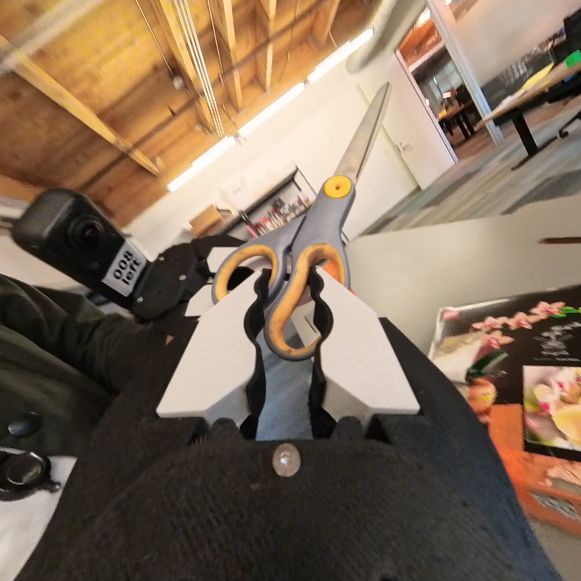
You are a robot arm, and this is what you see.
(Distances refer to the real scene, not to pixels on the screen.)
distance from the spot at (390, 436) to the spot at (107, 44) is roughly 3675 mm
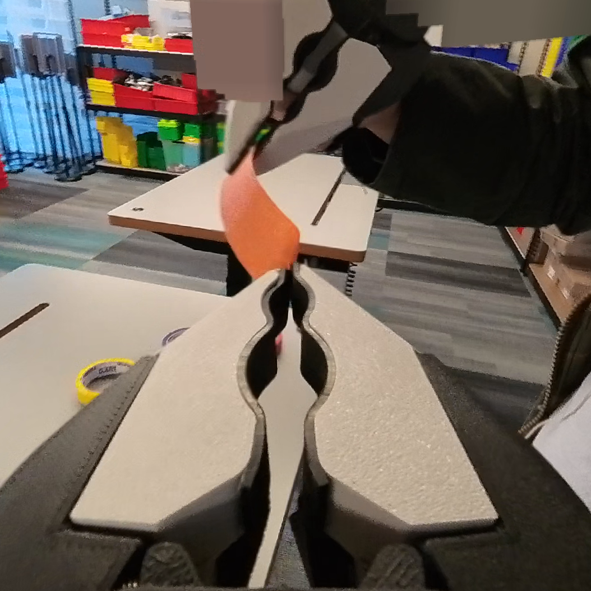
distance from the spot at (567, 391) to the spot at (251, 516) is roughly 339 mm
